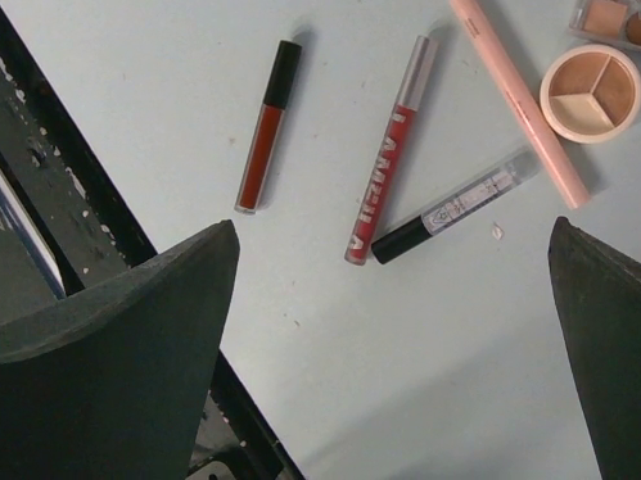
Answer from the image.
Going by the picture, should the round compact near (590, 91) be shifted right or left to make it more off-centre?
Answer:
right
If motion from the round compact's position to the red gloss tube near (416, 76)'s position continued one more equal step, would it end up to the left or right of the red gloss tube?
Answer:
left
